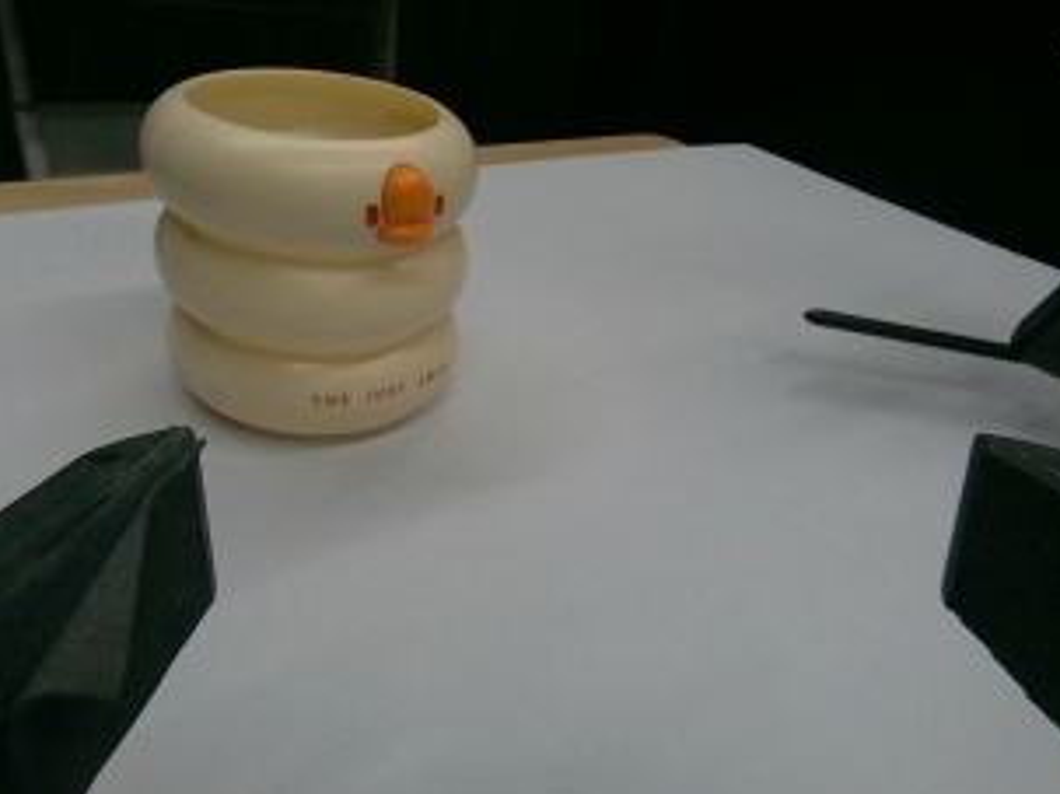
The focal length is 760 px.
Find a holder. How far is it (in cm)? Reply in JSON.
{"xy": [309, 257], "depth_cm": 21.6}
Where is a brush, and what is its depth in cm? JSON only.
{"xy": [914, 334], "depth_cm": 33.6}
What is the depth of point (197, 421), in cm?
25.6
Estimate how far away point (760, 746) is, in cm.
18.6
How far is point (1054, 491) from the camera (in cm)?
7.6
